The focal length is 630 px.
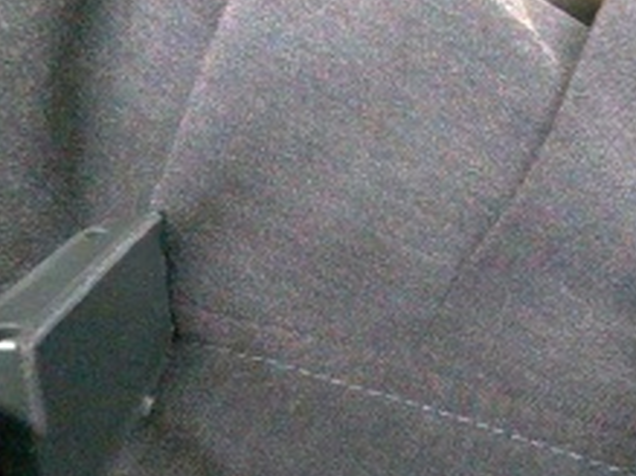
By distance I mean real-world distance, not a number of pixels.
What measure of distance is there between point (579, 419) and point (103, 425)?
2.49 inches

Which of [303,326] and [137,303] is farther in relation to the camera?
[303,326]

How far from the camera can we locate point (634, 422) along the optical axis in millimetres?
86

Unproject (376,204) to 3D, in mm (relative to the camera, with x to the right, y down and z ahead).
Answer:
(9, -5, 92)

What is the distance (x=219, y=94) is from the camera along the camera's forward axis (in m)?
0.092

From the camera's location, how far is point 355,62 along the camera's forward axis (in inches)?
3.60

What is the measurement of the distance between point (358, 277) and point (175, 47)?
0.153ft

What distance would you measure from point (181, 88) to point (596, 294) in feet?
0.227

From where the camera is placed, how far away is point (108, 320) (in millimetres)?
78

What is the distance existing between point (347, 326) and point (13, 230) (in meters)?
0.055

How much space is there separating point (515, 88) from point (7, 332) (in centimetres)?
7.6

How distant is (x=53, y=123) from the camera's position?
9.8 cm

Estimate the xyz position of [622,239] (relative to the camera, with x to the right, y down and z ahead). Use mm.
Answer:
(44, 0, 89)

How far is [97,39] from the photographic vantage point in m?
0.099

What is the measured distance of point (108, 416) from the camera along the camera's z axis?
0.079m

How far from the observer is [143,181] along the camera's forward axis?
0.098m

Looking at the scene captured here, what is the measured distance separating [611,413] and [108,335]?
0.068 m

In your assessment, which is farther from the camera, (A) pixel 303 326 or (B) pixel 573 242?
(A) pixel 303 326

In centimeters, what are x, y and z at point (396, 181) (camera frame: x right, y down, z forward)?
(1.2, -0.8, 9.2)

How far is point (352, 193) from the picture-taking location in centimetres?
9.1
